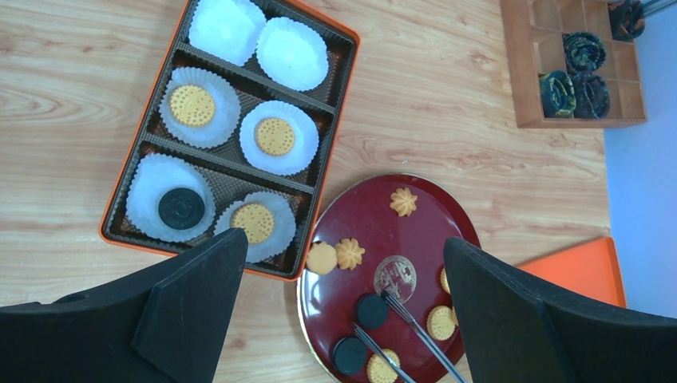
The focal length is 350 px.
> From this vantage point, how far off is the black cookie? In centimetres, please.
about 46.0 centimetres
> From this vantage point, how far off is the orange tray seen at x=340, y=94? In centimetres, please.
about 43.0 centimetres
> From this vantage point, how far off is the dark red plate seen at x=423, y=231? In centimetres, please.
about 51.7 centimetres
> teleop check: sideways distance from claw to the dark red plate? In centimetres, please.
right 11.5 centimetres
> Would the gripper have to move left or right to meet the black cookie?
right
